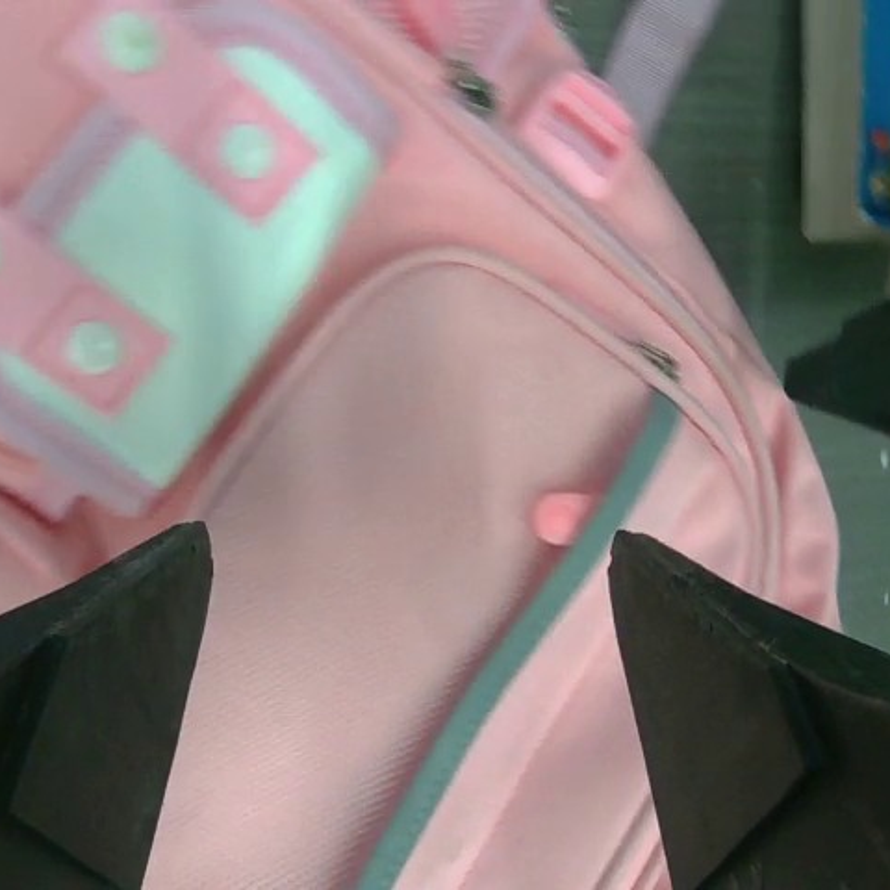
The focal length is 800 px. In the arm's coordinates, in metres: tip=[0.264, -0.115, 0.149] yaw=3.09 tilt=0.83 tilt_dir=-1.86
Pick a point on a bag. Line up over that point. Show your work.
Bag: pixel (377, 408)
Spot straight below the gripper: (341, 495)
Error right in the picture: about 0.010 m
Error up in the picture: about 0.024 m
Picture right, in the arm's axes = (cos(yaw), sin(yaw)) = (cos(3.09), sin(3.09)) = (-0.999, 0.052)
Picture up, in the arm's axes = (-sin(yaw), cos(yaw)) = (-0.052, -0.999)
Move = error right * picture right + error up * picture up = 0.010 * (-0.999, 0.052) + 0.024 * (-0.052, -0.999) = (-0.011, -0.023) m
Goal = tip + move = (0.264, -0.115) + (-0.011, -0.023) = (0.253, -0.138) m
Length of the move = sqrt((-0.011)^2 + (-0.023)^2) = 0.025 m
Lined up before the move (within 0.02 m)? 0.025 >= 0.02, so no
